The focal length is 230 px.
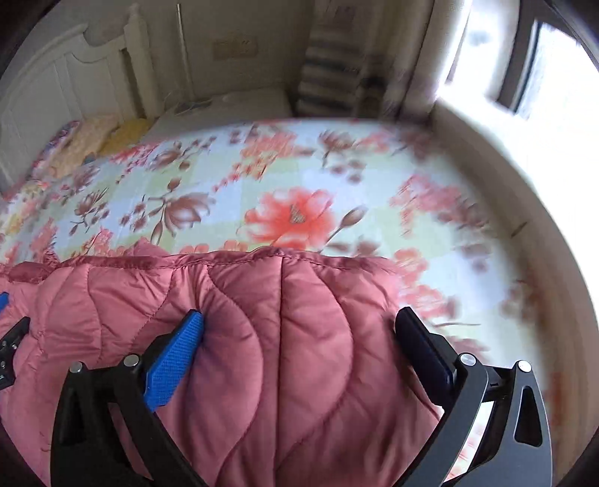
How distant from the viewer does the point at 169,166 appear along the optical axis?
24.4 cm

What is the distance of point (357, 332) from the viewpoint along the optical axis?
11.4 cm

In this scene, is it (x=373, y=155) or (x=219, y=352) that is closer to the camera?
(x=219, y=352)

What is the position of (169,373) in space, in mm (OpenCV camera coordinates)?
(-53, 52, 72)

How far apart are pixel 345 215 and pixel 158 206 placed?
0.189 metres

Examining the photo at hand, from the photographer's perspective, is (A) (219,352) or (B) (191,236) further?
(B) (191,236)

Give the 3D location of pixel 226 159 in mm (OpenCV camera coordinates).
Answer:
(-87, -102, 247)

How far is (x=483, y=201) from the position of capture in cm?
21.7

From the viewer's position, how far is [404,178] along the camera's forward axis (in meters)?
0.234

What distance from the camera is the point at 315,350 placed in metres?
0.105

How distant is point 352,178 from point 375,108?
375 millimetres

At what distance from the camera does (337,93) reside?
1.868 ft

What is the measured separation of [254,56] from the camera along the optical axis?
69.5 cm

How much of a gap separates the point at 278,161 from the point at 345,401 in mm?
234

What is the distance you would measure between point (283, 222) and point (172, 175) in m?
0.158

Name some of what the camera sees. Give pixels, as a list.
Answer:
- bright window (543, 56)

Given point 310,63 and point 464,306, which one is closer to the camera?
point 464,306

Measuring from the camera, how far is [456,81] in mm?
363
